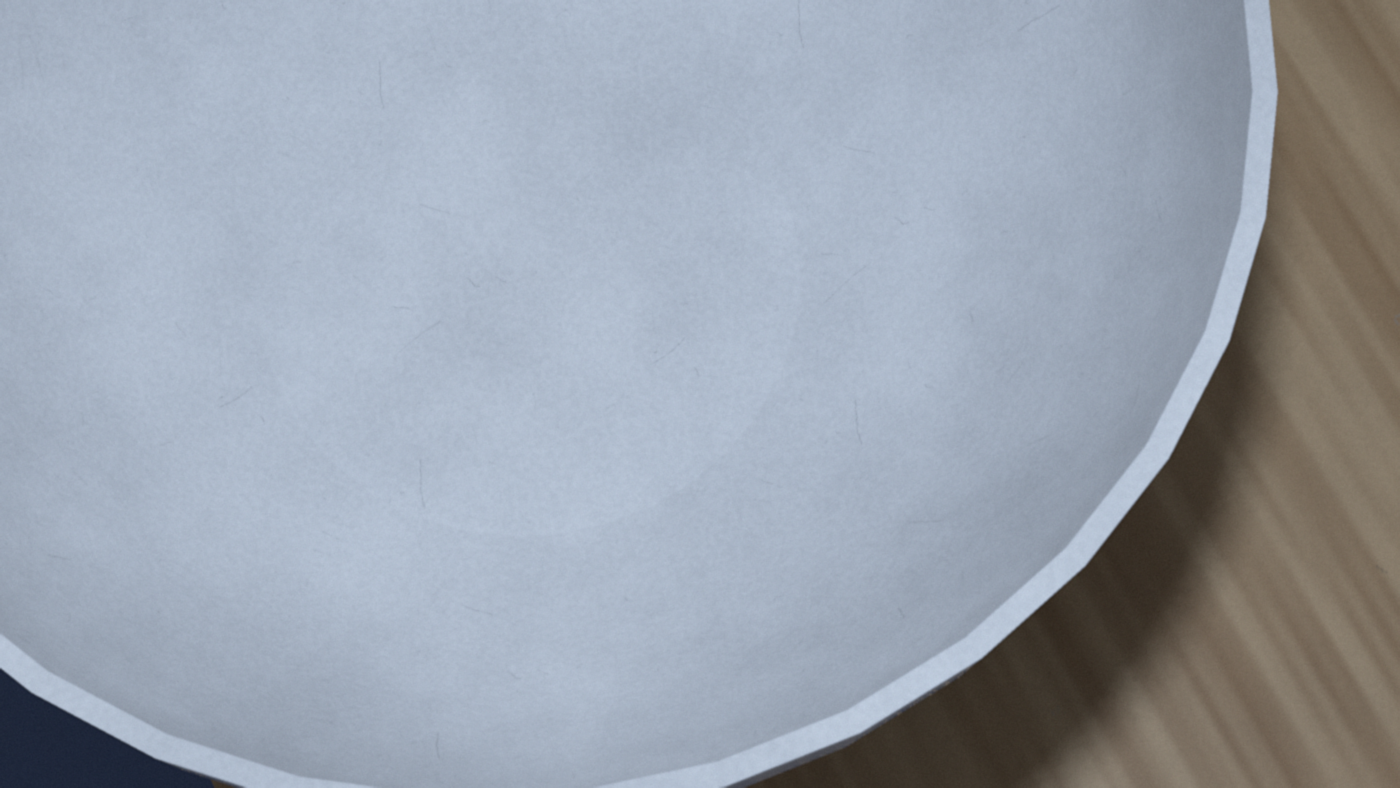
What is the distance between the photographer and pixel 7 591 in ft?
1.460

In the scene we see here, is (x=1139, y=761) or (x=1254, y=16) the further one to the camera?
(x=1139, y=761)

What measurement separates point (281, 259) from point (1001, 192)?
0.331 ft

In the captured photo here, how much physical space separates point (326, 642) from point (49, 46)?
0.092 m

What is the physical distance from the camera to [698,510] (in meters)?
0.494

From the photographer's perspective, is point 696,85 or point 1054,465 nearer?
point 1054,465

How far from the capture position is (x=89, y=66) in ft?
1.647

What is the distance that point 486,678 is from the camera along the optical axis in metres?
0.476

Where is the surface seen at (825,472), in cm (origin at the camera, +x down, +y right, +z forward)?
(1.1, 1.7, 49.3)

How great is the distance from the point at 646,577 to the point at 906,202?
6.4 cm

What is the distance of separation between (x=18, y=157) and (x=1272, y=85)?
170 mm

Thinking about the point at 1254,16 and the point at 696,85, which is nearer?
the point at 1254,16

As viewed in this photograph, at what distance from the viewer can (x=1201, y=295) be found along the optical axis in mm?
438

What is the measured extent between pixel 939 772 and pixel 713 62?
0.107 meters

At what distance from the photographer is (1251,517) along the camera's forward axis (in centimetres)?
49.9

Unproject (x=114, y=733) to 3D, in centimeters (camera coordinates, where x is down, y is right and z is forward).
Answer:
(3.8, -6.6, 41.2)

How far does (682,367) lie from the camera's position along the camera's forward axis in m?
0.503

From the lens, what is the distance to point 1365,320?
1.668 feet

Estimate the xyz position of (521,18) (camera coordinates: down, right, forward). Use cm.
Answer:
(-5.4, -2.6, 52.0)

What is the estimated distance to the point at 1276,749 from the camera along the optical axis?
1.601 ft

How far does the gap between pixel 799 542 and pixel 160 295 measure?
9.5cm
